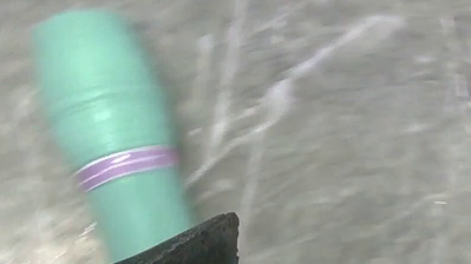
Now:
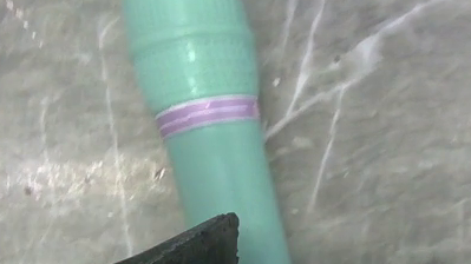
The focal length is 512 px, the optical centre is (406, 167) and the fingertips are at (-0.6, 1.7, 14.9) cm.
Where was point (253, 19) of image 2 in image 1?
[166, 77]
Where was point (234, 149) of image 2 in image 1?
[154, 196]
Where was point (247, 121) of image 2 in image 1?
[165, 169]
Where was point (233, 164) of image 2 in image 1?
[155, 210]
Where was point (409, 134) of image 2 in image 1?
[328, 166]
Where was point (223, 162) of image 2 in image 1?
[145, 209]
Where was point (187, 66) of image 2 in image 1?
[101, 124]
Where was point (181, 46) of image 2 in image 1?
[94, 107]
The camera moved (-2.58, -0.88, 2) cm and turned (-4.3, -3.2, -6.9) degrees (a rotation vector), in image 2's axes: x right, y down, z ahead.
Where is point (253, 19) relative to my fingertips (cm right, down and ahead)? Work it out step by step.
Match in image 1: (166, 77)
Lens distortion: small
With the camera's turn undone = (166, 77) rotated by (4.3, 3.2, 6.9) degrees = (211, 13)
Shift in x = 211 - 253 = -42 px
Pixels from centre = 211 - 406 = -195 px
Depth = (focal length × move right - pixels from centre × move ahead) / shift = (512 × (-2.58) - (-195) × 2) / (-42) = (-1320.96 - (-390)) / (-42) = -930.96 / (-42) = 22.2 cm
Right of the camera = (x - centre x) × depth / focal length = (253 - 406) × 22.2 / 512 = -6.6 cm
Down from the camera = (y - centre y) × depth / focal length = (19 - 167) × 22.2 / 512 = -6.4 cm
Offset = (right, down, depth) - fingertips = (-6.6, -6.4, 22.2) - (-0.6, 1.7, 14.9) = (-6.0, -8.1, 7.3) cm
Would the fingertips close on that exact spot? no
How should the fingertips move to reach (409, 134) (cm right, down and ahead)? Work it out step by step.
Match in image 1: (328, 166)
Lens distortion: small
With the camera's turn undone = (328, 166) rotated by (4.3, 3.2, 6.9) degrees = (360, 120)
Shift in x = 360 - 409 = -49 px
Pixels from centre = 360 - 406 = -46 px
Depth = (focal length × move right - pixels from centre × move ahead) / shift = (512 × (-2.58) - (-46) × 2) / (-49) = (-1320.96 - (-92)) / (-49) = -1228.96 / (-49) = 25.1 cm
Right of the camera = (x - centre x) × depth / focal length = (409 - 406) × 25.1 / 512 = 0.1 cm
Down from the camera = (y - centre y) × depth / focal length = (134 - 167) × 25.1 / 512 = -1.6 cm
Offset = (right, down, depth) - fingertips = (0.1, -1.6, 25.1) - (-0.6, 1.7, 14.9) = (0.7, -3.3, 10.2) cm
Would the fingertips close on that exact spot? no
